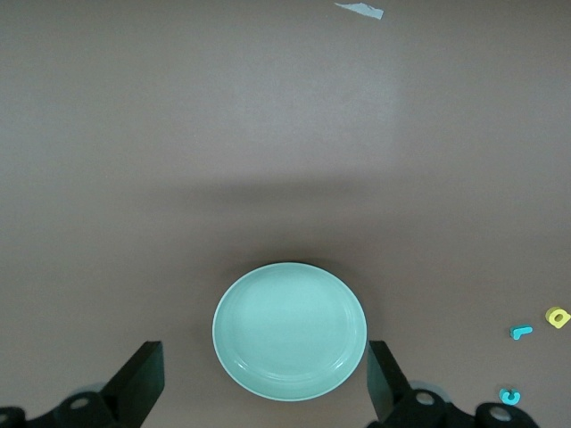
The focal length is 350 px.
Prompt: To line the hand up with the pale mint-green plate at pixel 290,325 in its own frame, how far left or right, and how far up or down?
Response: right 1.3 centimetres and down 10.7 centimetres

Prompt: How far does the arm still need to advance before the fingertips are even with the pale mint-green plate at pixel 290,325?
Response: about 29.0 centimetres

